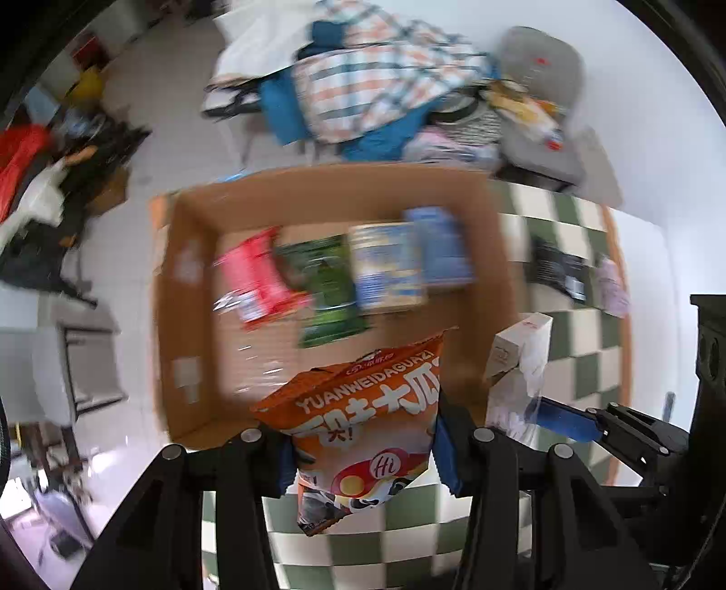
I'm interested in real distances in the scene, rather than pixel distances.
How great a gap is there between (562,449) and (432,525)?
1.205 ft

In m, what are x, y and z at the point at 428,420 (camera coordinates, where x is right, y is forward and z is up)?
(0.022, 0.091, -0.039)

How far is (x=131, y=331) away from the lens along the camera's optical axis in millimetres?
968

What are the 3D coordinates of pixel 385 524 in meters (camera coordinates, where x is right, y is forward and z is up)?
(0.027, 0.304, -0.302)

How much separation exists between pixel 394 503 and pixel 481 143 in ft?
3.369

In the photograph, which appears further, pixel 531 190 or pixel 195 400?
pixel 531 190

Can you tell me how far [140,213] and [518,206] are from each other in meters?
1.586

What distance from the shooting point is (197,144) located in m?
1.085

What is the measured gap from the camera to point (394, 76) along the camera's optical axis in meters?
0.576

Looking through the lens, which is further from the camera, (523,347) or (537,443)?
(537,443)

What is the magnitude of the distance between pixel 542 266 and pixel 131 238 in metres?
1.619

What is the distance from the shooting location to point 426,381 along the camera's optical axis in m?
0.092

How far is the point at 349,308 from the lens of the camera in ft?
0.940

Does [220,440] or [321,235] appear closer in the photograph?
[220,440]

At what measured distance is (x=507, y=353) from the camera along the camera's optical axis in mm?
117

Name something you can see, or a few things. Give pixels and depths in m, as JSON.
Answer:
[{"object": "blue-and-white pack", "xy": [386, 268], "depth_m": 0.284}, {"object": "orange snack bag", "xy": [363, 422], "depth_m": 0.084}, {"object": "red packet", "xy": [259, 277], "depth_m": 0.288}, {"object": "green packet", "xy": [327, 286], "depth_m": 0.284}, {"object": "open cardboard box", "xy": [191, 282], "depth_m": 0.268}, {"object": "blue pack", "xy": [443, 248], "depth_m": 0.294}]

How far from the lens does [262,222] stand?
0.313m

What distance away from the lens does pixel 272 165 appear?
1.099m
